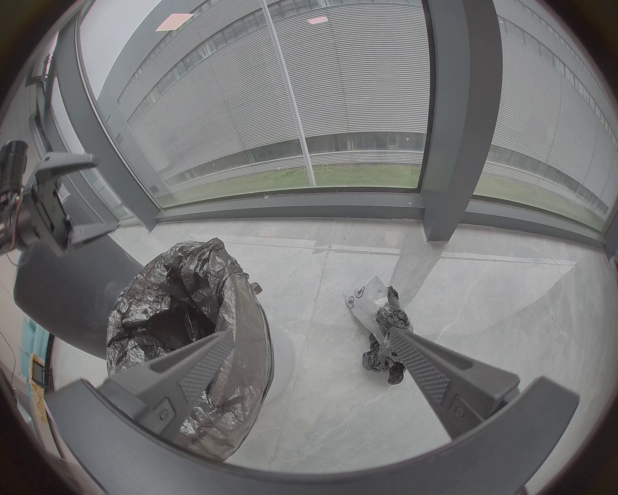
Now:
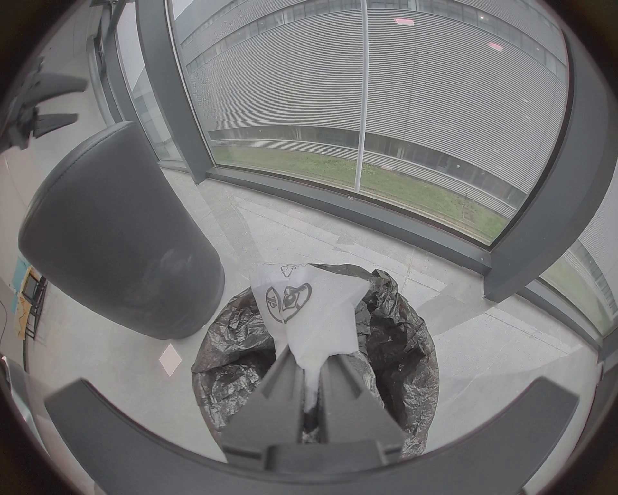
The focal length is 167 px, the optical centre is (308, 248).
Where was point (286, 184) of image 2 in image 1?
[215, 205]
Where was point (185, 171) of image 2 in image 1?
[139, 223]
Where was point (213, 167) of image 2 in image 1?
[160, 212]
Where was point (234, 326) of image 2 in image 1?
[124, 310]
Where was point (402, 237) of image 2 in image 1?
[319, 213]
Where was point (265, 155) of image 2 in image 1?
[193, 187]
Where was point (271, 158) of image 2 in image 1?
[198, 187]
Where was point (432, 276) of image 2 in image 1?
[357, 240]
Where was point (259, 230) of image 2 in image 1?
hidden
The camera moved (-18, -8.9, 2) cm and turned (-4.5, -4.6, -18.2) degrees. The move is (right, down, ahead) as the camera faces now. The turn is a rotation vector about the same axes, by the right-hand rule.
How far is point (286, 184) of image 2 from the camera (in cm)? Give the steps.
Same point in image 1: (215, 205)
Lens distortion: too large to triangulate
Depth by eye: about 66.0 cm
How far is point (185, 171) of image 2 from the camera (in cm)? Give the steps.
Same point in image 1: (139, 223)
Lens distortion: too large to triangulate
Depth by eye: about 105.5 cm
